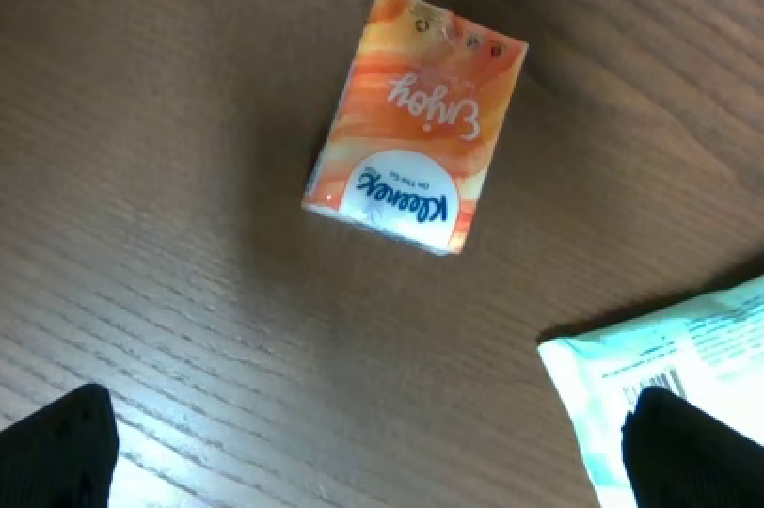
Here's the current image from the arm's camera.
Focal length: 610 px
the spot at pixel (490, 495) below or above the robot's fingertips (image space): below
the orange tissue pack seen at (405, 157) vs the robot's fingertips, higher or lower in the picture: higher
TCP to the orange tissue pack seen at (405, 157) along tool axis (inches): 4.2
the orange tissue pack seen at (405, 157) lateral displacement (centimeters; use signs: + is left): -1.3
